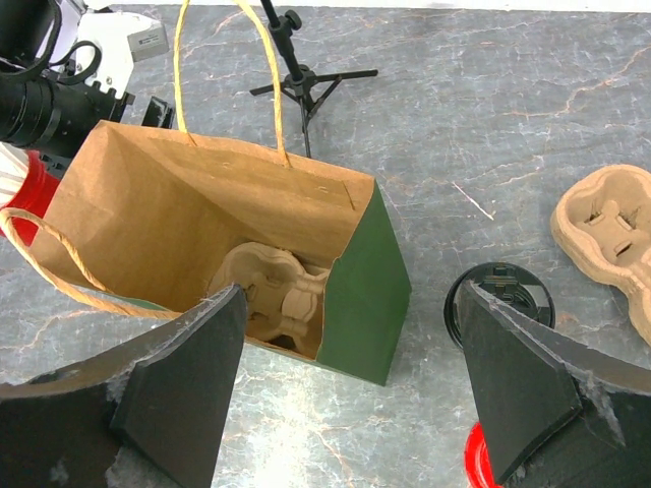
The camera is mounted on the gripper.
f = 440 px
> What is the distance between the point at x=218, y=156 and the point at x=611, y=103, measured point to point, in centimetres?
49.2 centimeters
> What's the camera depth reading for the point at x=591, y=117, in centimetres?
51.9 centimeters
> Estimate how far the point at x=591, y=117 lies from the point at x=588, y=185 in the physical scene. [centimetres]
16.2 centimeters
> Compared with the point at x=588, y=185, is the point at x=596, y=86 closer to the camera? (yes/no)
no
> What is the depth value of the point at x=253, y=85, in centimetres?
67.3 centimeters
> Which one is less deep in the scene, the point at x=611, y=103 or the point at x=218, y=156?
the point at x=218, y=156
> Please give distance of the point at x=596, y=86 from the point at x=451, y=280. [centimetres]
31.8 centimeters
> Need depth of the point at x=451, y=280 from the camera. [centimetres]
48.9 centimeters
